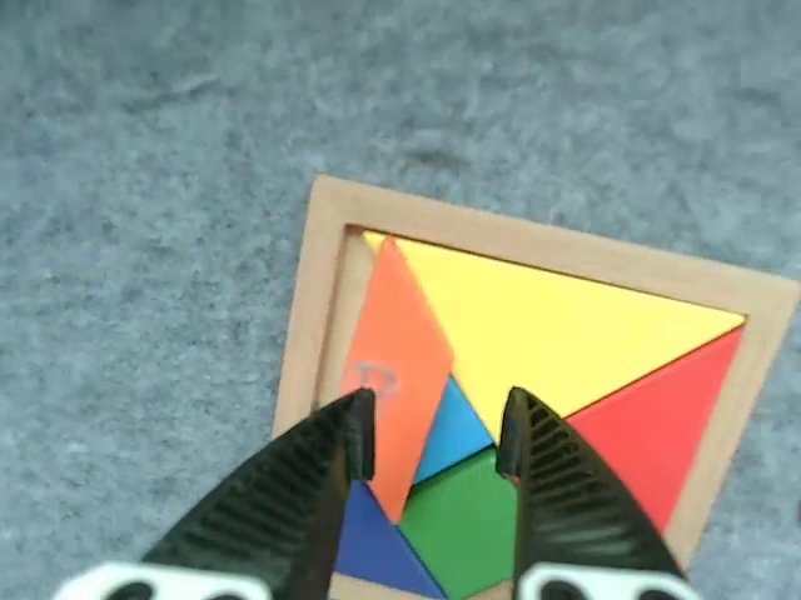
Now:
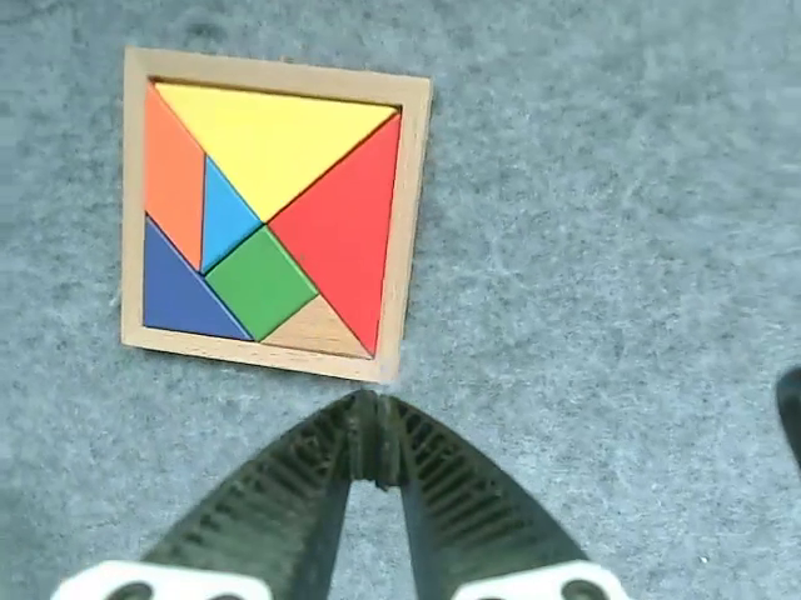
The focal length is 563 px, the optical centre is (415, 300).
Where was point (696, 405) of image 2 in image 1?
out of view
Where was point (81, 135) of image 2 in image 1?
[221, 284]
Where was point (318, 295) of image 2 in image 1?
hidden
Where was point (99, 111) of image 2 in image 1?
[253, 254]
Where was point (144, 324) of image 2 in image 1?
hidden
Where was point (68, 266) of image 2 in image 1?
[177, 455]
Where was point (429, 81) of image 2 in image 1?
[796, 288]
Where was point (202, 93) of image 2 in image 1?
[429, 260]
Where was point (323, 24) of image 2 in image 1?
[628, 172]
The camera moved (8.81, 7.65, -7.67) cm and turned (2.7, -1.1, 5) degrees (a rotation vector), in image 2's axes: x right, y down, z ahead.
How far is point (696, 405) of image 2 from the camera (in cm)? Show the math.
Match in image 1: out of view, so can't triangulate
Depth ≈ 23.0 cm
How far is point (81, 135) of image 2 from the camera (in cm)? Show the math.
Match in image 1: (221, 284)
Lens distortion: small
With the camera's turn undone = (221, 284) rotated by (-2.7, 1.1, -5) degrees = (233, 327)
Disparity in y = 327 - 135 = 192 px
Pixels from centre = 327 - 300 = 27 px
Depth = (focal length × move down - pixels from centre × move ahead) / disparity = (563 × 7.65 - 27 × (-7.67)) / 192 = (4306.95 - (-207.09)) / 192 = 4514.04 / 192 = 23.5 cm
